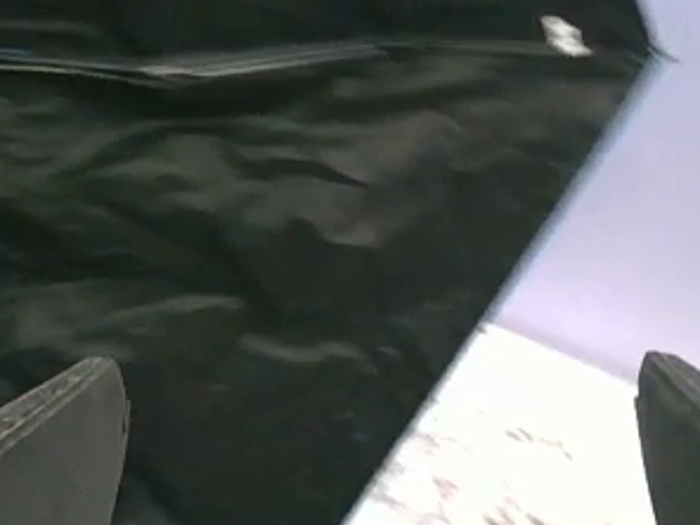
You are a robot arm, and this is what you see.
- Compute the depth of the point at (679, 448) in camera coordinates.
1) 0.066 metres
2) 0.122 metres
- 2)
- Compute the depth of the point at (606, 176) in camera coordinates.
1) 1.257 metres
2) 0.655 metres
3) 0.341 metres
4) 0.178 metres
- 2)
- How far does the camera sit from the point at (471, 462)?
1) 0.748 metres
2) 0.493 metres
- 1)
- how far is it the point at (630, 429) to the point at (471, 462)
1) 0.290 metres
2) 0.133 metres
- 2)
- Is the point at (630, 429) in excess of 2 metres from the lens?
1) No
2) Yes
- 1)
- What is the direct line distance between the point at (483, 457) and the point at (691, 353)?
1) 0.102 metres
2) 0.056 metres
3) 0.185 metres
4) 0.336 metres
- 3)
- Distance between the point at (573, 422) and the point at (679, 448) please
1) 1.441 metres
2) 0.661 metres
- 2)
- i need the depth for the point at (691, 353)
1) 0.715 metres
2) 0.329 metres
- 1)
